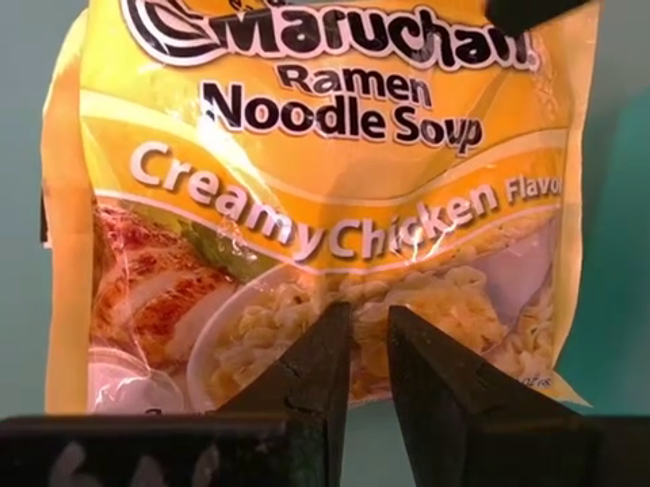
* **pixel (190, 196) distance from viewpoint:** 9.5 centimeters
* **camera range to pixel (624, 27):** 13.8 centimeters
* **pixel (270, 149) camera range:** 9.5 centimeters
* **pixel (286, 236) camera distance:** 9.7 centimeters
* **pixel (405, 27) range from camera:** 10.0 centimeters
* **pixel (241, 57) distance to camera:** 9.4 centimeters
